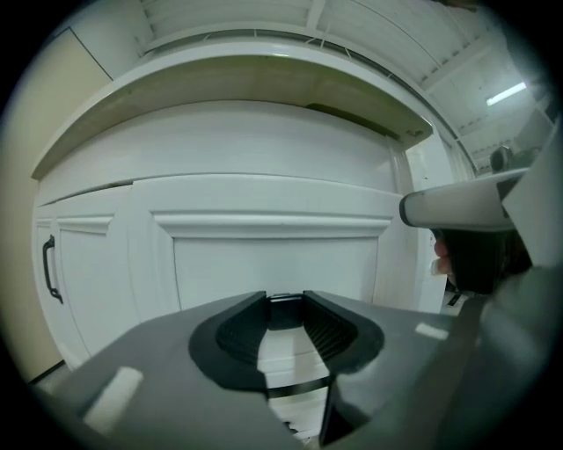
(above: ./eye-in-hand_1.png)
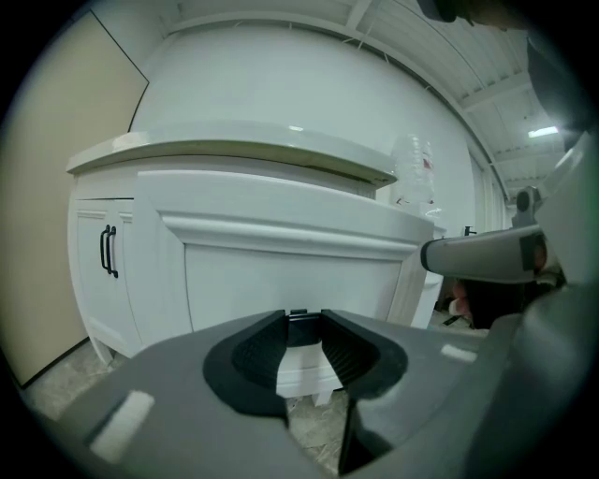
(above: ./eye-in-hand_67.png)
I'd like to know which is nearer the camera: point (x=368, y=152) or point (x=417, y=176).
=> point (x=368, y=152)
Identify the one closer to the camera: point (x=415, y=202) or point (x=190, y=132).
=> point (x=190, y=132)
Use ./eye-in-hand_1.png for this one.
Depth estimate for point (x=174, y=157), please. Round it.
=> approx. 0.10 m
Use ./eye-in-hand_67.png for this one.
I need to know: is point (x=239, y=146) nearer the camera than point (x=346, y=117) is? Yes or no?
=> yes
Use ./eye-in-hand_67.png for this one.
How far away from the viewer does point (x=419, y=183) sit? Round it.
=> approx. 0.62 m
